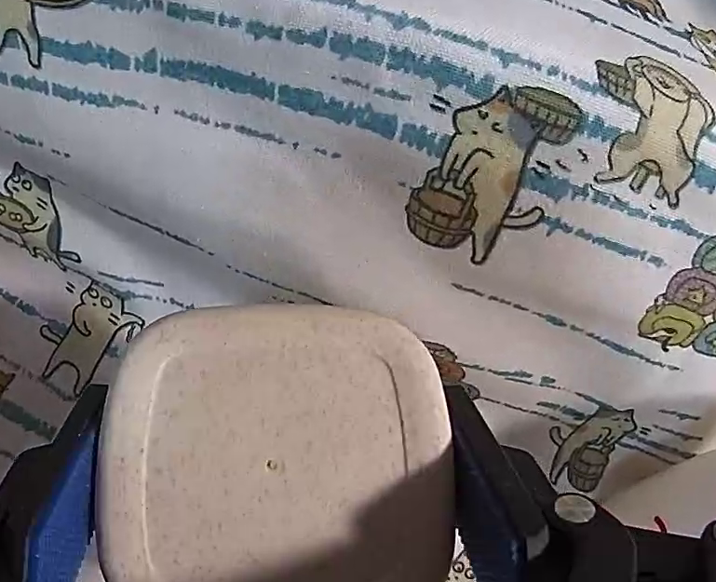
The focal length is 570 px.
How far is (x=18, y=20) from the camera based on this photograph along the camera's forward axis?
0.398 ft

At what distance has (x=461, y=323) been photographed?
179 millimetres

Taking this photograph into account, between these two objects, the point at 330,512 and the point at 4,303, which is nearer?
the point at 330,512

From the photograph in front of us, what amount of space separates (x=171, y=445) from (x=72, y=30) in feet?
0.353

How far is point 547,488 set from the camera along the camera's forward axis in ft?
0.287

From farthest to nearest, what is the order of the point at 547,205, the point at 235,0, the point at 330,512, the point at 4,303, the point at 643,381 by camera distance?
1. the point at 4,303
2. the point at 643,381
3. the point at 547,205
4. the point at 235,0
5. the point at 330,512

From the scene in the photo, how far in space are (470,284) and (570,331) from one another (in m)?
0.037

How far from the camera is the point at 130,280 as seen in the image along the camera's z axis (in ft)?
0.672

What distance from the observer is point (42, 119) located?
142 millimetres

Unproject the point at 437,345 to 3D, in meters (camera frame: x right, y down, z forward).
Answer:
(0.026, 0.018, 0.185)

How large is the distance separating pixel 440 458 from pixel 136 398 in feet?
0.186

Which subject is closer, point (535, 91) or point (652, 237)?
point (535, 91)

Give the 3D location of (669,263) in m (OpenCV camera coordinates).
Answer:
(0.088, -0.006, 0.144)

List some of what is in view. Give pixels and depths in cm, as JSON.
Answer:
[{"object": "cat-print cloth", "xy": [276, 83], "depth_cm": 12.9}]

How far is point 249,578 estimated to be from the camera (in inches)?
3.45

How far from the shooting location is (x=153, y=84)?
0.135 m

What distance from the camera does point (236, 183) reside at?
15.3cm

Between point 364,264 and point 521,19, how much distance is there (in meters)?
0.082
